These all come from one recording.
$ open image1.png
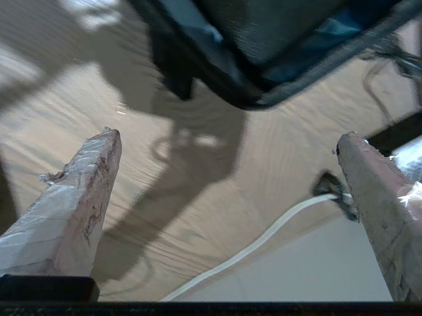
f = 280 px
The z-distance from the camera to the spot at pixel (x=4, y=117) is 36 cm.
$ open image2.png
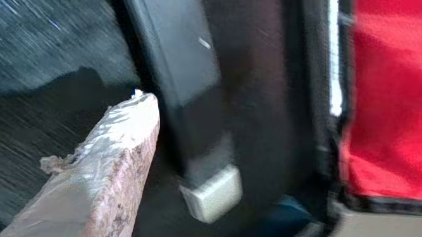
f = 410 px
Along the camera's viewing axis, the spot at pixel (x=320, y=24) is 23 cm out.
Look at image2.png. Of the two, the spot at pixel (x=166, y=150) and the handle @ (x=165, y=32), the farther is the spot at pixel (x=166, y=150).
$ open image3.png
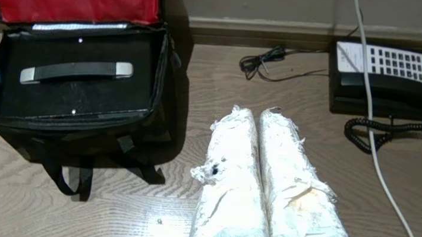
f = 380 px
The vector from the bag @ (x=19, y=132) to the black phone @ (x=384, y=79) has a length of 69 cm.
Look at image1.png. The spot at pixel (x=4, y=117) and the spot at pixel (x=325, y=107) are 48 cm apart.
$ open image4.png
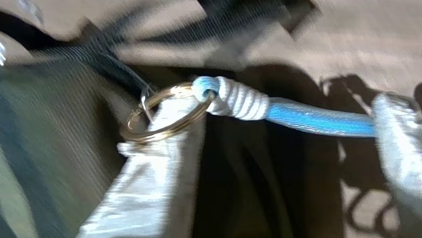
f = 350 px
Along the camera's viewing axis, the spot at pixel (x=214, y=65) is 31 cm out.
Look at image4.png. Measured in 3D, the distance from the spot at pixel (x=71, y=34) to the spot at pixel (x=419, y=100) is 35 cm.
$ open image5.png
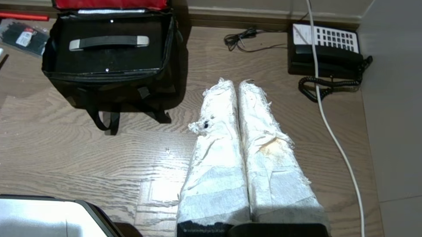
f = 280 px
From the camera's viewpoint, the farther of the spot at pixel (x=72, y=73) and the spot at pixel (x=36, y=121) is the spot at pixel (x=36, y=121).
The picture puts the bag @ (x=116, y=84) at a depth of 66 cm.
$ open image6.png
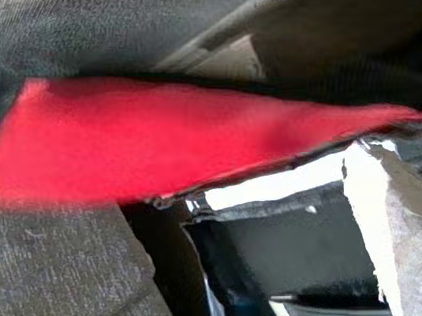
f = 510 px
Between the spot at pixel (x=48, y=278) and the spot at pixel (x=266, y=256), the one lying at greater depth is the spot at pixel (x=48, y=278).
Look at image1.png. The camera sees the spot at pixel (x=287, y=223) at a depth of 69 cm.
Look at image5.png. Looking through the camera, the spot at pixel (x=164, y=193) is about 73 cm away.
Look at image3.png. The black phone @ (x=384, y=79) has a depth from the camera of 77 cm.
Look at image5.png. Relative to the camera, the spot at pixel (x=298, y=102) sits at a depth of 82 cm.
